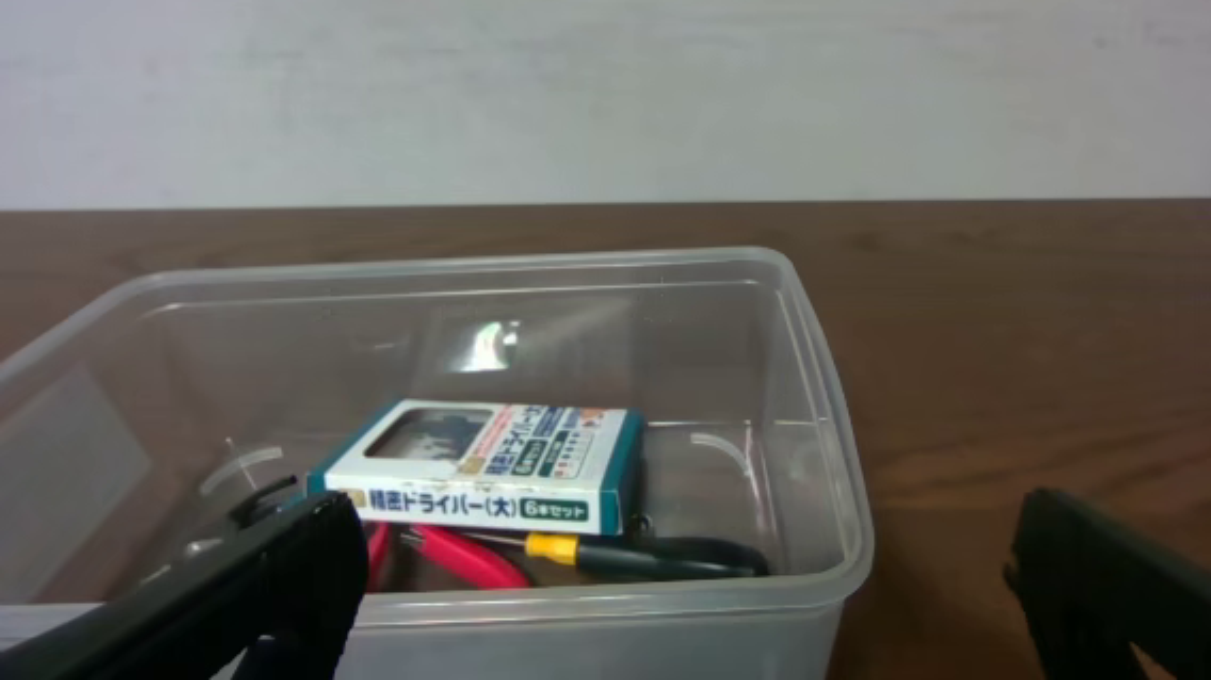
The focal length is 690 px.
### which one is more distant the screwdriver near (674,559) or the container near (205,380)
container

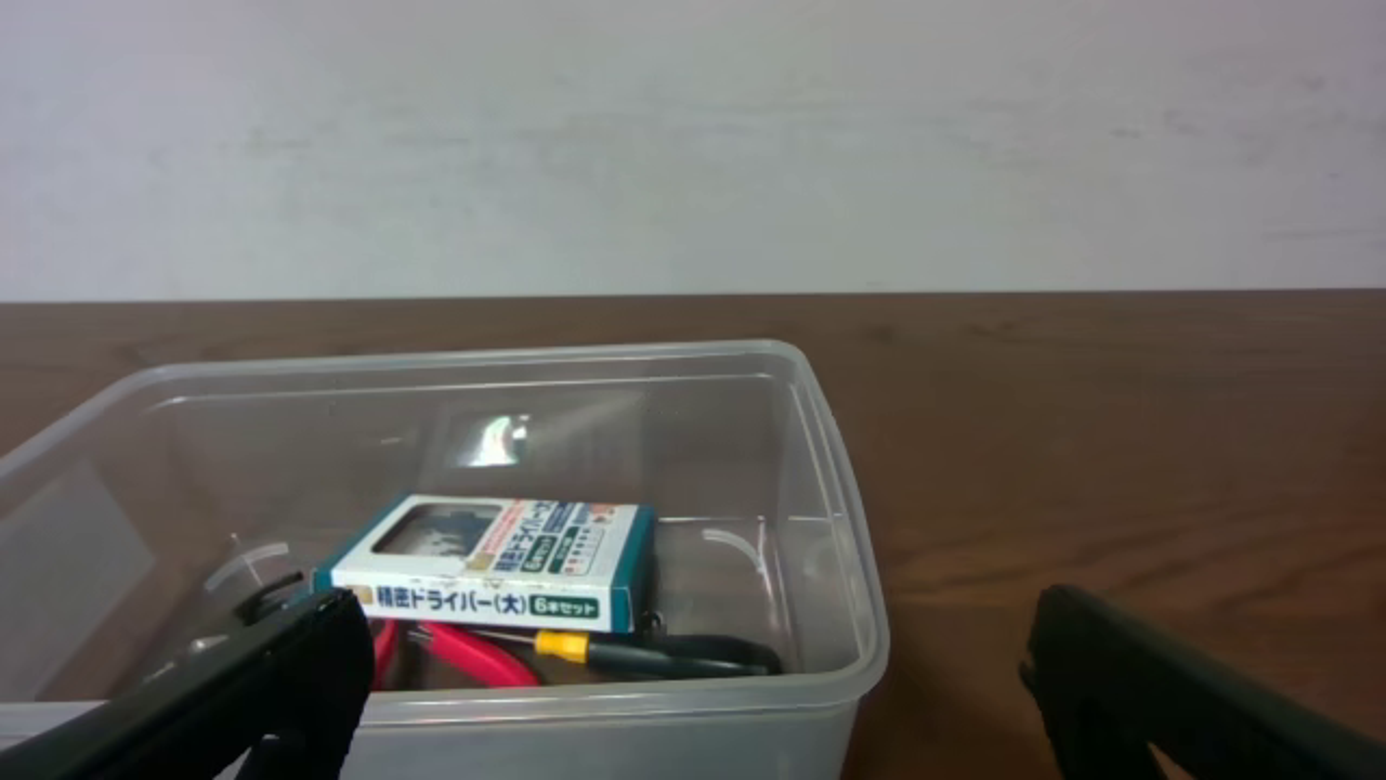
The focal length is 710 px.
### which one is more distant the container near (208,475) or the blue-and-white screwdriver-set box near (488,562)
container

